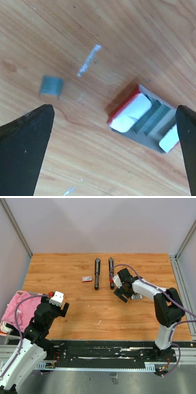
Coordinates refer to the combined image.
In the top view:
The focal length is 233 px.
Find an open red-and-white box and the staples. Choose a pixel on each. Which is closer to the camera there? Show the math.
Open red-and-white box: at (140, 118), depth ≈ 18.4 cm
Staples: at (51, 85), depth ≈ 15.4 cm
Compare the depths: 15.4 < 18.4
Closer: staples
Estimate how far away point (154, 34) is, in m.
0.16
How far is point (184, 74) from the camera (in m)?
0.19
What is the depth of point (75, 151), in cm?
19.6
